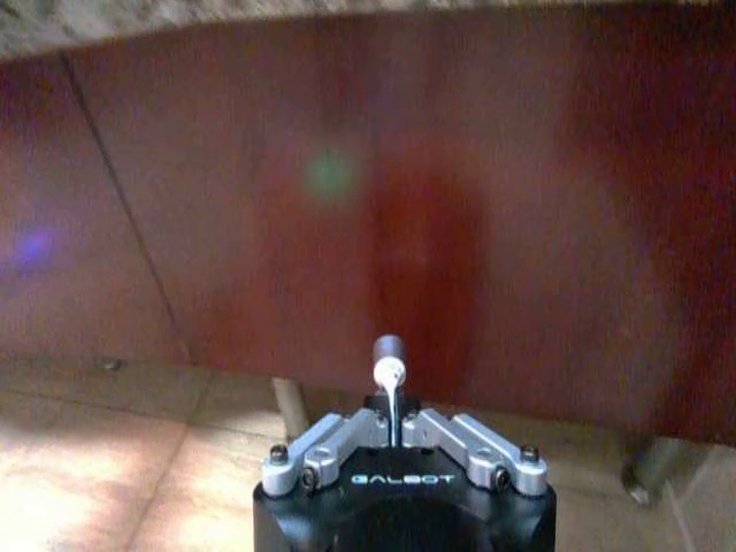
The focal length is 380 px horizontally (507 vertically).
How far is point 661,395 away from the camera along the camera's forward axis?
0.425m

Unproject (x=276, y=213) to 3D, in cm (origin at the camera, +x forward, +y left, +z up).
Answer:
(41.9, 10.6, 6.0)

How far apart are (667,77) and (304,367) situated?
1.502ft

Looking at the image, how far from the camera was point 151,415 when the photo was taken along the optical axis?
2.581 feet

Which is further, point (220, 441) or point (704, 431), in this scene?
point (220, 441)

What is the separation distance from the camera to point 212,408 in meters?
0.787

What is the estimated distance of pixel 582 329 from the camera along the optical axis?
0.406 meters

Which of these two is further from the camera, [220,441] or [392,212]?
[220,441]

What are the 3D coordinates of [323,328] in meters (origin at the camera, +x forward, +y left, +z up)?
(0.488, 0.062, -0.042)

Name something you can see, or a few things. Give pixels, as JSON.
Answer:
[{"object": "small white tube", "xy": [390, 375]}]

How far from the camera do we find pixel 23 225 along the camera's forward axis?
514mm

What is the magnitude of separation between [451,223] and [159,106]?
0.317m

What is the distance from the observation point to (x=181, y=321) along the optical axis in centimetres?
53.9

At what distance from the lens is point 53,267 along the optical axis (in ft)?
1.775

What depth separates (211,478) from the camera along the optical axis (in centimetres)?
69.7

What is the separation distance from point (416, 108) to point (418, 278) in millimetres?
143

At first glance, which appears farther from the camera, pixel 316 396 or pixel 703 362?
pixel 316 396

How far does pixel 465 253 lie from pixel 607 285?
0.472ft
